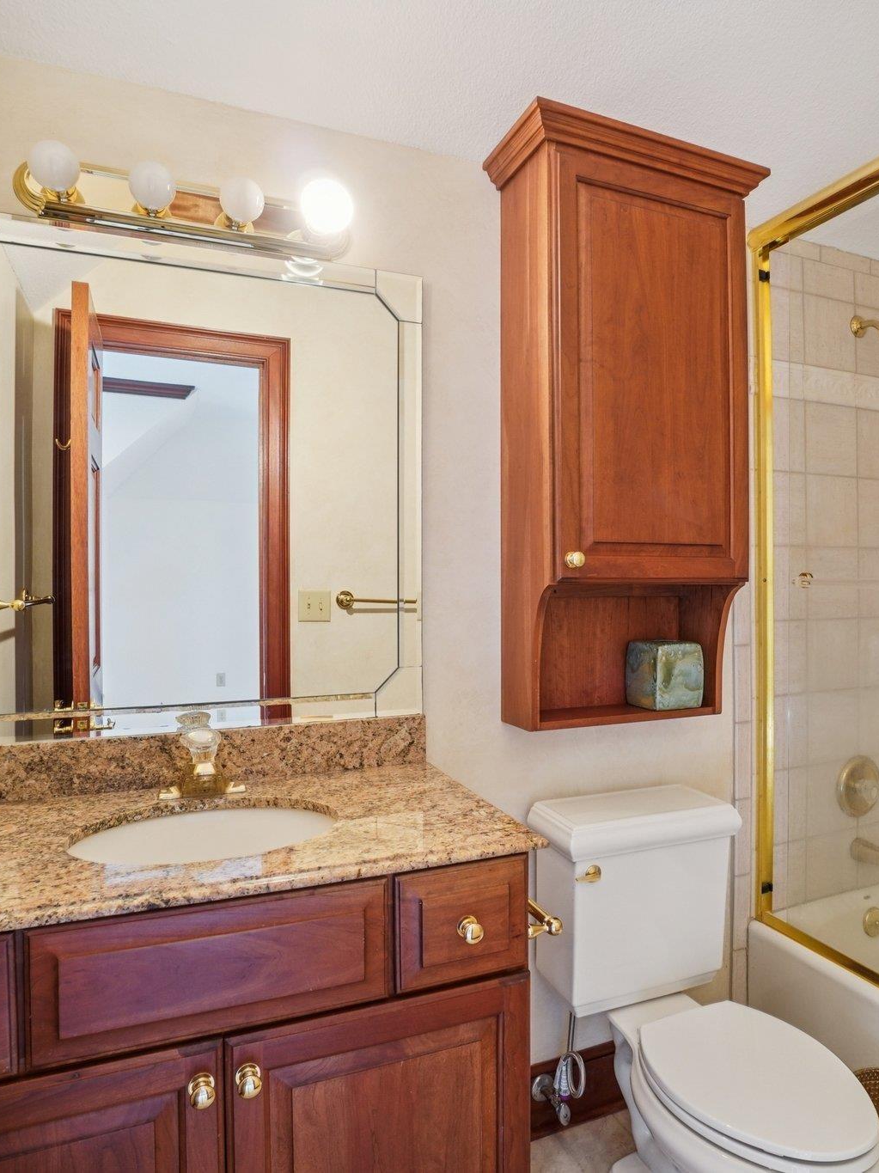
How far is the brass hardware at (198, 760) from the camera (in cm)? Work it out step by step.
Edge pixels: (203, 711), (203, 797)
Real size ≈ 15.3 cm
Apparent size = 797 - 711 = 86 px
Focal length ≈ 730 px
Depth = focal length * real size / apparent size = 730 * 15.3 / 86 = 129.9 cm
